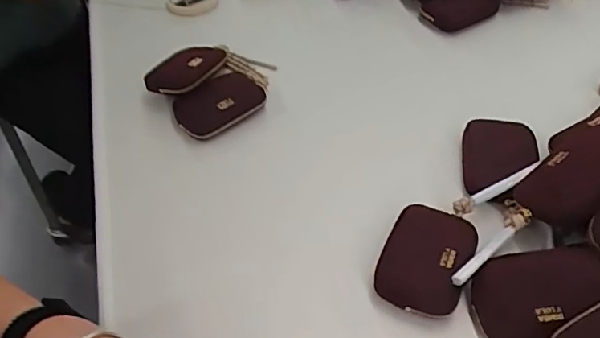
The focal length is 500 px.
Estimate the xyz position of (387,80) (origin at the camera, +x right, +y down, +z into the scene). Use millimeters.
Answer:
(149, -150, 849)

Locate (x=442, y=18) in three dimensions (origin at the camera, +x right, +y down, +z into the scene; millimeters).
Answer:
(229, -240, 798)

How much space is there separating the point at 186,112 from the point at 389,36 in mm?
387

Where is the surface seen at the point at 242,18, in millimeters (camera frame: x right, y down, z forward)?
(-95, -246, 815)

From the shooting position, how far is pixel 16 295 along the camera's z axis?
13.83 inches

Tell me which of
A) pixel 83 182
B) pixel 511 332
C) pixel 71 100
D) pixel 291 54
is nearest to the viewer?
pixel 511 332

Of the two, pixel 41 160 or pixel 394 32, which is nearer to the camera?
pixel 394 32

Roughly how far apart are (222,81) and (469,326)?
0.430 meters

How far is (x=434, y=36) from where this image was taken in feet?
2.684

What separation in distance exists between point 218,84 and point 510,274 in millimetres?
427

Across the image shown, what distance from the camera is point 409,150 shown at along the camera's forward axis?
83.2 cm

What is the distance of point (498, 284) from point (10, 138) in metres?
1.230

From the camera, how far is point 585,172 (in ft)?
1.648

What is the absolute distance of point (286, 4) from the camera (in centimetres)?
85.1

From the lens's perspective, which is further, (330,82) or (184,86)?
(330,82)

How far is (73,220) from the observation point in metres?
1.413

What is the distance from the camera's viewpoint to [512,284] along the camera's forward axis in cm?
46.5

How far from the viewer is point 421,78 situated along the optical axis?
33.13 inches

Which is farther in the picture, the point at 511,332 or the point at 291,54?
the point at 291,54

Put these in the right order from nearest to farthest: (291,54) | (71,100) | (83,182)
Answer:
(291,54) < (71,100) < (83,182)

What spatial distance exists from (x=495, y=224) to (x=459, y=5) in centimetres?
40.5

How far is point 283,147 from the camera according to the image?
677mm

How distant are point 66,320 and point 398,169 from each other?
23.77 inches
